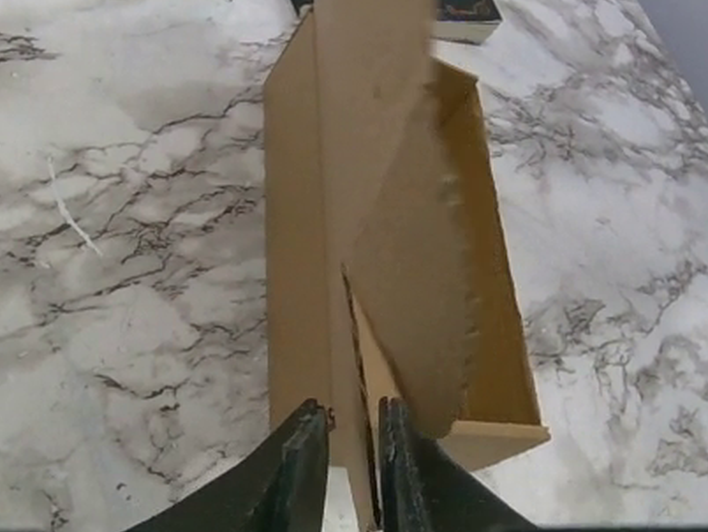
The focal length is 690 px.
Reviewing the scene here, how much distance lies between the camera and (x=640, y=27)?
630mm

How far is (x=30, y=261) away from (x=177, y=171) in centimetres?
7.1

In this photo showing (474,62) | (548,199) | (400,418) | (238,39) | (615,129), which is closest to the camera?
(400,418)

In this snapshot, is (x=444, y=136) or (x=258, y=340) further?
(x=444, y=136)

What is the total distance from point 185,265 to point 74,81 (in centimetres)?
8.6

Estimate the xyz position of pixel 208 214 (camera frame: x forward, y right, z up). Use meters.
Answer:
(0.284, -0.058, 0.020)

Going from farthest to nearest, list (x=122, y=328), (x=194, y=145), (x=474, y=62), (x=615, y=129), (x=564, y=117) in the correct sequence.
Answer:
(x=615, y=129)
(x=564, y=117)
(x=474, y=62)
(x=194, y=145)
(x=122, y=328)

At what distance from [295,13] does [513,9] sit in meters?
0.205

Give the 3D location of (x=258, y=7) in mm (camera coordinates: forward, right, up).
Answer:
(359, -48, 128)

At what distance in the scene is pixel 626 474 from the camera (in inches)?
13.44

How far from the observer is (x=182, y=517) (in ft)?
0.272

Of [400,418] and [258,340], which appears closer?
[400,418]

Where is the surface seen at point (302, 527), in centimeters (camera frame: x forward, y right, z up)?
(9.5, -0.7, -3.7)

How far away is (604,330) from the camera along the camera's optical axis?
0.390m

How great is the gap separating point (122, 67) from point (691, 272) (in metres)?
0.386

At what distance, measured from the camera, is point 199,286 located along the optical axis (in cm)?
26.6

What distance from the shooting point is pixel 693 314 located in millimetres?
449

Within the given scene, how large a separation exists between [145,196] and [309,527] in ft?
0.641

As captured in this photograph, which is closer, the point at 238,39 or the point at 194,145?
the point at 194,145

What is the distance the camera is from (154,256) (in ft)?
0.859

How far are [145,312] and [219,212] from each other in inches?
2.26

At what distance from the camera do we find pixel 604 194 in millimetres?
459

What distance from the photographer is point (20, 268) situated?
0.768ft
